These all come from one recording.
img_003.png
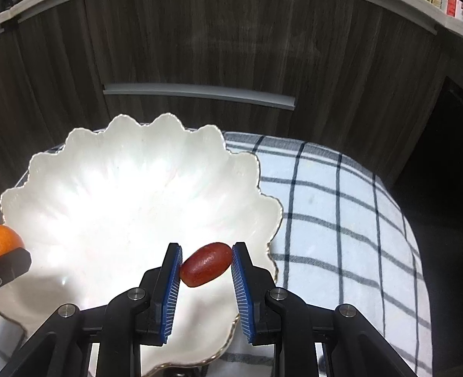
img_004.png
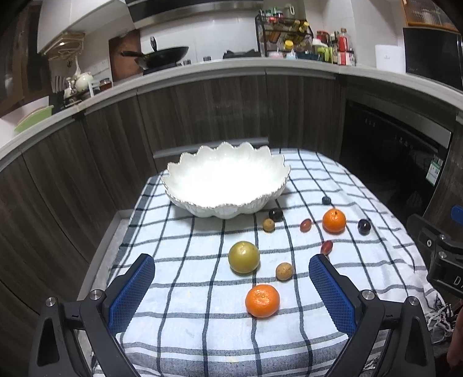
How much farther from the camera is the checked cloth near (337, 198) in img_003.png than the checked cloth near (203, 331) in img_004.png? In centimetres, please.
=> 9.4 cm.
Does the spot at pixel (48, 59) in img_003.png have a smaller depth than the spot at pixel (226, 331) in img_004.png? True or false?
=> False.
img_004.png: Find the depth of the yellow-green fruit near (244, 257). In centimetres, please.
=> 25.1 cm.
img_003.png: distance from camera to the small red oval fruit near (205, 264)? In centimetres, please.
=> 11.0 cm.
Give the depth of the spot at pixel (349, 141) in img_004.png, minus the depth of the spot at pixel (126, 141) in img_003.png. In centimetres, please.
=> 51.2 cm.
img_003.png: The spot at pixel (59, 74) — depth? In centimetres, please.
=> 58.1 cm.
